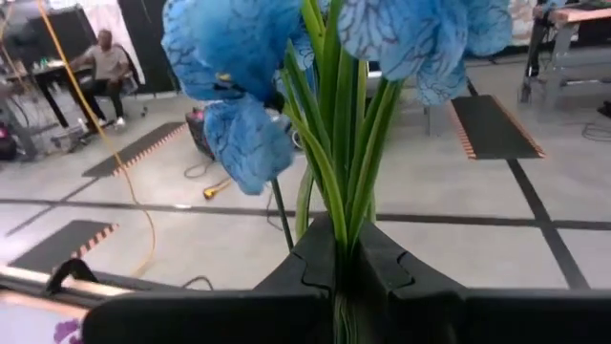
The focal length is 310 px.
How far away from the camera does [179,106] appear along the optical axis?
5097mm

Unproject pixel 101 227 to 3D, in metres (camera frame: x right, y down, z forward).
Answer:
(-1.642, 0.400, 2.408)

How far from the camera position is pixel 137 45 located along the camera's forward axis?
4.869m

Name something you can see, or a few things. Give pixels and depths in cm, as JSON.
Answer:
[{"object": "blue sprig", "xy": [285, 66], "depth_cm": 8.6}]

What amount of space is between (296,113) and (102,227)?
112.67 inches

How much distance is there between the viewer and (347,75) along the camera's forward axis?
0.275 feet

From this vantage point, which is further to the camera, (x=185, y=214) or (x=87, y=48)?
(x=87, y=48)

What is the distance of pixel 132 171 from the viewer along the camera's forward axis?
3.226 metres

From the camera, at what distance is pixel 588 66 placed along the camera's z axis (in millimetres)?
2961

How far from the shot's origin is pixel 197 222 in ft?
7.619

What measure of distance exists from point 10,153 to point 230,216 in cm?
365.2

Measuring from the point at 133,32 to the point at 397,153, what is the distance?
455.0 cm

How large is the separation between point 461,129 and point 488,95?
1243 mm

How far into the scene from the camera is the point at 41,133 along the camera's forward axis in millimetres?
4129

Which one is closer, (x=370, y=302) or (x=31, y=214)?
(x=370, y=302)

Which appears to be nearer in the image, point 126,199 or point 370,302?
point 370,302

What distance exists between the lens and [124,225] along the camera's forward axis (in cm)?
237.7

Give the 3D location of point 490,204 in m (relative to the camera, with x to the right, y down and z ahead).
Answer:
(1.212, 0.181, 2.057)
